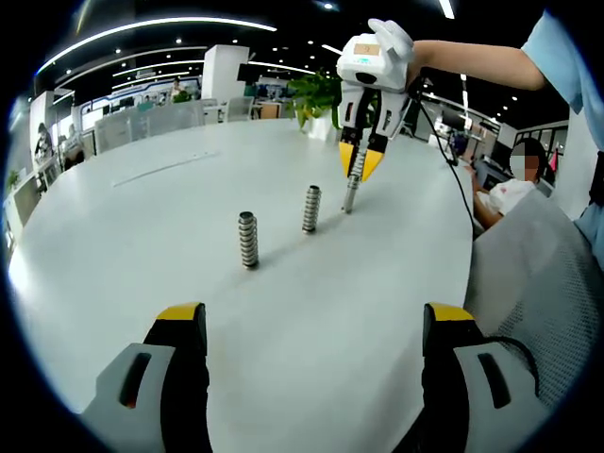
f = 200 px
- Is point (409, 125) more remote from the camera than point (203, 83)?
- No.
- Is point (311, 77) more remote from the camera than point (353, 146)?
- Yes.
- Is point (435, 318) more remote from the camera than point (349, 167)?
- No.
- Measure the straight-line distance from point (311, 77) to point (379, 321).
- 78.2 centimeters.
- Can you tell how far point (379, 321) is from the camera?
- 14.7 centimeters.
